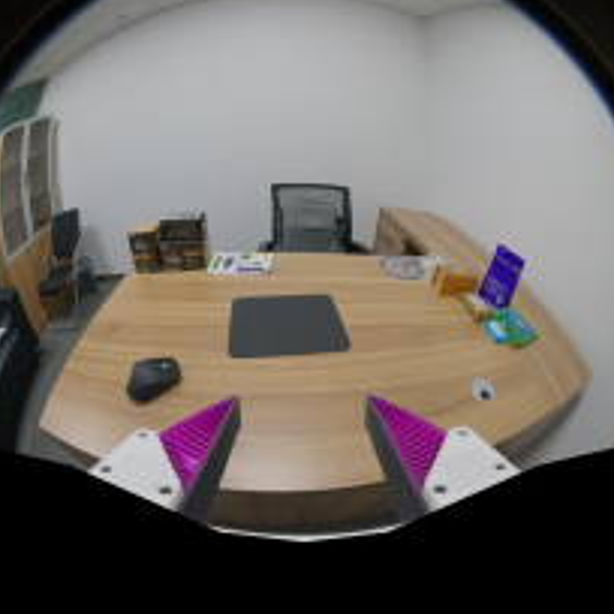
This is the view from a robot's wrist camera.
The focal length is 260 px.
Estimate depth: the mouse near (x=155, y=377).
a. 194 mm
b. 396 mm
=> b.
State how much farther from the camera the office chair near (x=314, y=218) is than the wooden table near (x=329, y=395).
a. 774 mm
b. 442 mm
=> a.
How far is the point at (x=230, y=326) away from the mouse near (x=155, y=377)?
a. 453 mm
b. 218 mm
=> b.
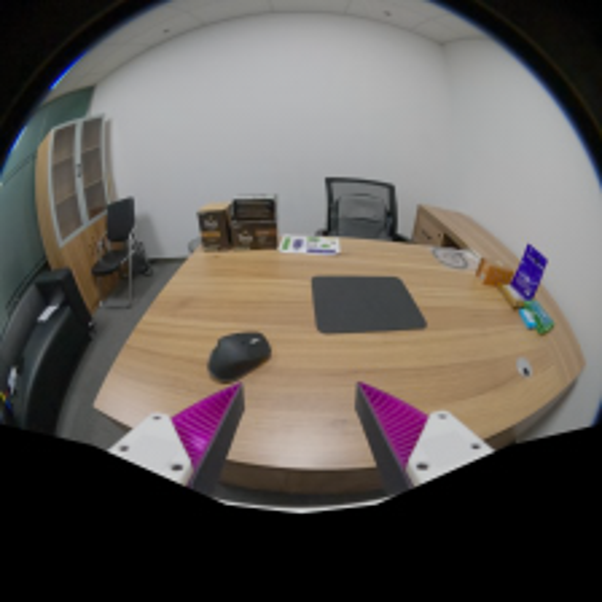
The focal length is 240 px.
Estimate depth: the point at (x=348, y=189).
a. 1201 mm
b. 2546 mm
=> a.
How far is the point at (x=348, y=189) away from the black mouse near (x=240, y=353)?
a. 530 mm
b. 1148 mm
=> b.
